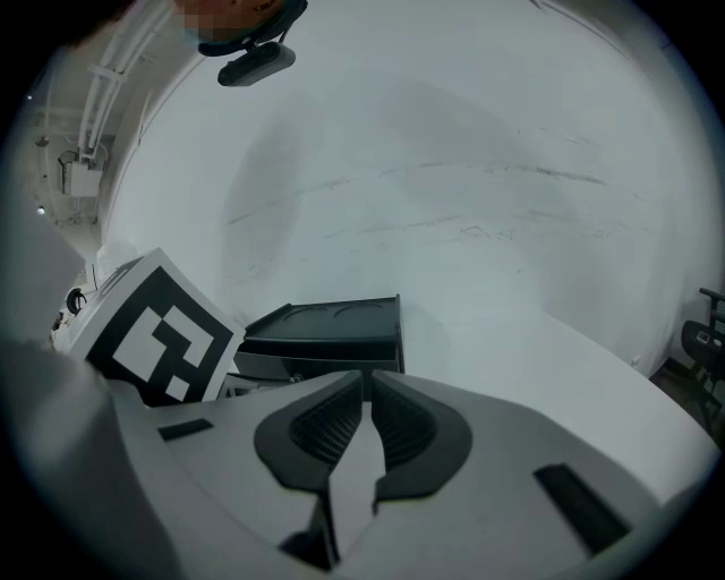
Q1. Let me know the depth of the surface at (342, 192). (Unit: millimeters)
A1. 299 millimetres.

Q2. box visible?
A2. Yep.

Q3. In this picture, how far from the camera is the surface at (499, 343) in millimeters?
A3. 304 millimetres.

